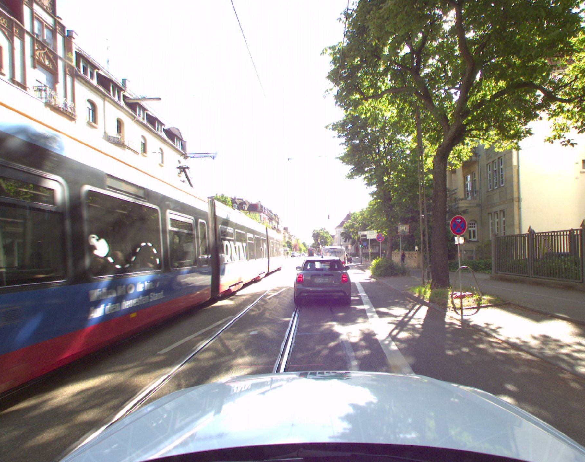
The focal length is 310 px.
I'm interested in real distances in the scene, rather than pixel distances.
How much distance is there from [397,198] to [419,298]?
941 centimetres

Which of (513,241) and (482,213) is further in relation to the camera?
(482,213)

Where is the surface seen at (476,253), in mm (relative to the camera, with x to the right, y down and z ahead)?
(15721, 1892, 25411)

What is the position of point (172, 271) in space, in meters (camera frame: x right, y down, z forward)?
(-2.44, 0.84, 6.67)

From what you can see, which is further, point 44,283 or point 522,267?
point 522,267

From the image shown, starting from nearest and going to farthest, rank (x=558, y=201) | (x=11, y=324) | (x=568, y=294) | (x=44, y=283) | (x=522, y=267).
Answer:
(x=11, y=324) → (x=44, y=283) → (x=568, y=294) → (x=522, y=267) → (x=558, y=201)

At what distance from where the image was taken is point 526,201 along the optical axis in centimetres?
2112

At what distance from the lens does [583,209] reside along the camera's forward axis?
68.1 feet

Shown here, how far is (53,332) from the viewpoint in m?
3.72

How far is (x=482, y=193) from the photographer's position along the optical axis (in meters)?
25.6

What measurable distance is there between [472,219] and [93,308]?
28.1 m

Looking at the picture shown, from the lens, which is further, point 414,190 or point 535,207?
point 535,207

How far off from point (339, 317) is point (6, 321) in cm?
566

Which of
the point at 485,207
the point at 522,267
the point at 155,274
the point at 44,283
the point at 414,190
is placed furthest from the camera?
the point at 485,207

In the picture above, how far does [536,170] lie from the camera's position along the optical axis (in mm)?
21207

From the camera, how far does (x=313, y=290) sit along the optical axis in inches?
346

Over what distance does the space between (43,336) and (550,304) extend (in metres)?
10.00

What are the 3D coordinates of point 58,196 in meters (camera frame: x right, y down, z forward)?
(-4.29, -0.59, 6.31)

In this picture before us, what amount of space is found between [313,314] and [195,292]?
117 inches

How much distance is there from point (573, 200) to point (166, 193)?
87.5ft

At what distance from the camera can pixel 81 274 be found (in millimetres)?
5067

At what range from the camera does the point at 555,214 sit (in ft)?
68.5

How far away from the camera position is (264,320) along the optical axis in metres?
7.17
